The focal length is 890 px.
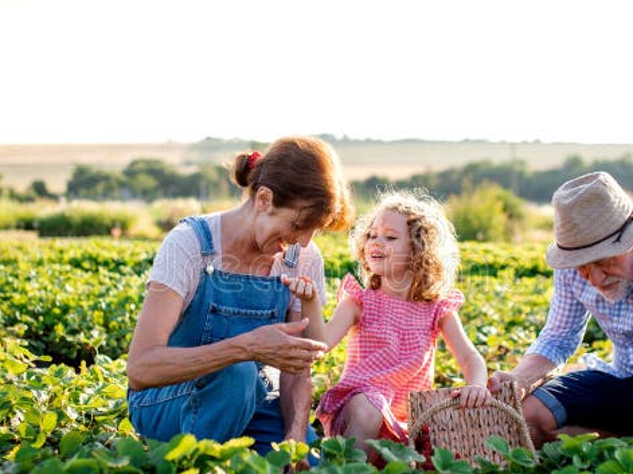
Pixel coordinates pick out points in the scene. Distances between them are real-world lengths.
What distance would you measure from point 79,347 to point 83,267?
3942 mm

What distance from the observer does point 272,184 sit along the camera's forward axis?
288 centimetres

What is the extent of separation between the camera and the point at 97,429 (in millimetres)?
3330

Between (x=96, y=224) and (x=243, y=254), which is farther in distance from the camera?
(x=96, y=224)

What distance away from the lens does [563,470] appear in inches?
93.4

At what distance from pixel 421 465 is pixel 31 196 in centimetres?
2166

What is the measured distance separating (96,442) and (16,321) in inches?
116

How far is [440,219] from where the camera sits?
146 inches

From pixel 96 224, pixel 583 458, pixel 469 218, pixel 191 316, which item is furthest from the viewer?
pixel 96 224

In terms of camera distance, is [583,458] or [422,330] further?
[422,330]

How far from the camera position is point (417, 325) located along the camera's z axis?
364cm

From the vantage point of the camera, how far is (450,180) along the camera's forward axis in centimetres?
2565

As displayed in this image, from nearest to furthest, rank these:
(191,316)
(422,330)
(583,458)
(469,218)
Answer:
(583,458) → (191,316) → (422,330) → (469,218)

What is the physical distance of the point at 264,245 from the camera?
2.98 meters

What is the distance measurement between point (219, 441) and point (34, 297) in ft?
10.7

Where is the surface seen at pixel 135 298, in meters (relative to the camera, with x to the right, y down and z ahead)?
(-1.17, 0.40, 5.78)

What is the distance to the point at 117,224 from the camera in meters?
18.8

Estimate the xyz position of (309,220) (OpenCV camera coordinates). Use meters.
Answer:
(-0.02, -0.05, 2.91)

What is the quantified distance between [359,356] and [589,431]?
3.12ft

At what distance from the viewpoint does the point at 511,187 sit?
25.2 metres

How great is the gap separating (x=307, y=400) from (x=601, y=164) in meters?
25.0

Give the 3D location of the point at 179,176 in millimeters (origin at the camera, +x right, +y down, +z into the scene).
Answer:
(-3950, -1742, 25878)
